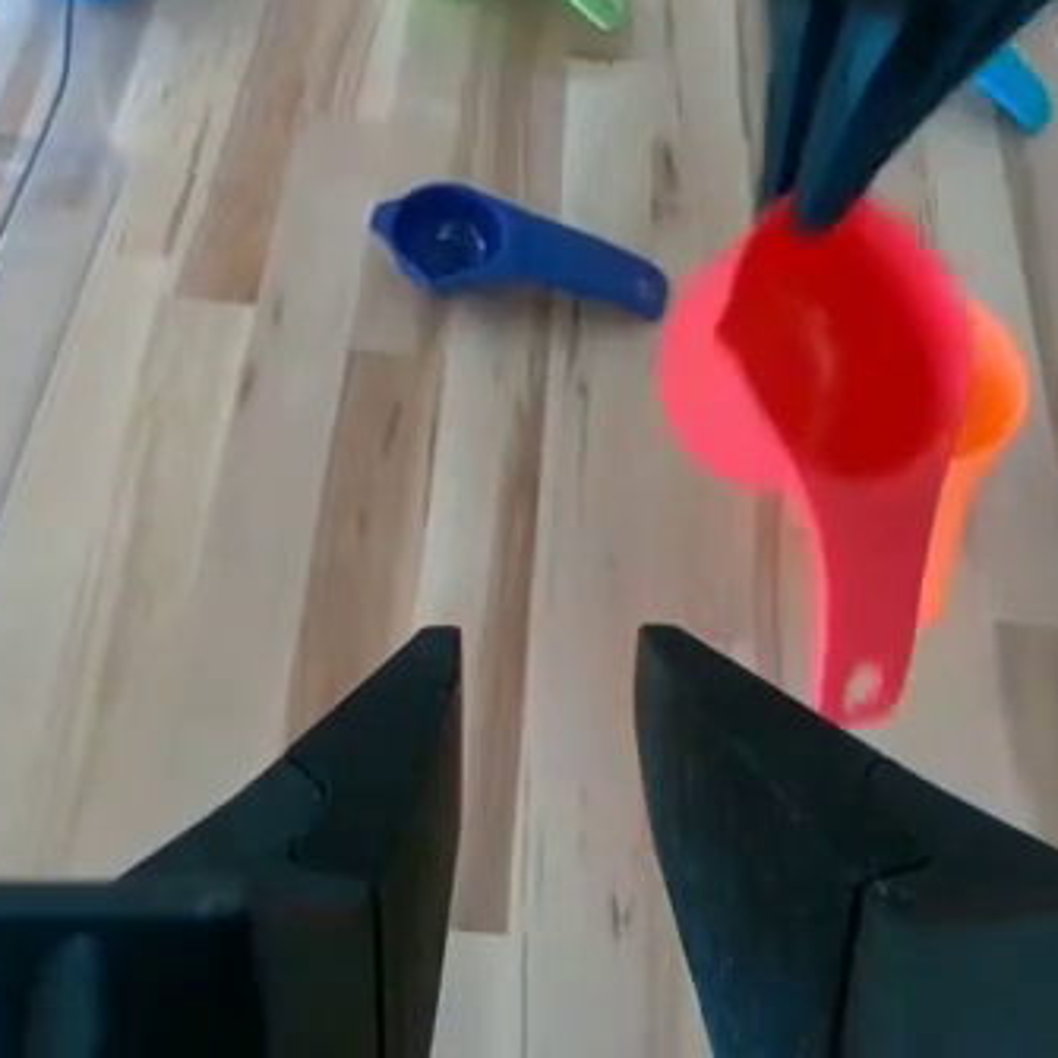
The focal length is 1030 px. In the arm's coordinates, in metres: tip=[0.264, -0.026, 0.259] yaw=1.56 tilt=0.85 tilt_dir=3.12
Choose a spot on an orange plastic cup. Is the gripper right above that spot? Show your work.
Orange plastic cup: at (999, 380)
Where the gripper would land: (490, 940)
Offset right in the image ≈ 0.200 m
Offset up in the image ≈ 0.197 m
Image right, in the arm's axes = (cos(yaw), sin(yaw)) = (cos(1.56), sin(1.56)) = (0.011, 1.000)
Image up, in the arm's axes = (-sin(yaw), cos(yaw)) = (-1.000, 0.011)
Move = offset right × image right + offset up × image up = 0.200 × (0.011, 1.000) + 0.197 × (-1.000, 0.011) = (-0.195, 0.202) m
Goal = tip + move = (0.264, -0.026) + (-0.195, 0.202) = (0.069, 0.176) m
Length of the move = √((-0.195)² + 0.202²) = 0.281 m
Lined up (within 0.02 m)? 0.281 ≥ 0.02, so no
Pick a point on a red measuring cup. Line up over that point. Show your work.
Red measuring cup: at (816, 358)
Where the gripper would land: (490, 940)
Offset right in the image ≈ 0.083 m
Offset up in the image ≈ 0.127 m
Image right, in the arm's axes = (cos(yaw), sin(yaw)) = (cos(1.56), sin(1.56)) = (0.011, 1.000)
Image up, in the arm's axes = (-sin(yaw), cos(yaw)) = (-1.000, 0.011)
Move = offset right × image right + offset up × image up = 0.083 × (0.011, 1.000) + 0.127 × (-1.000, 0.011) = (-0.126, 0.084) m
Goal = tip + move = (0.264, -0.026) + (-0.126, 0.084) = (0.138, 0.058) m
Length of the move = √((-0.126)² + 0.084²) = 0.151 m
Lined up before moving (within 0.02 m)? 0.151 ≥ 0.02, so no
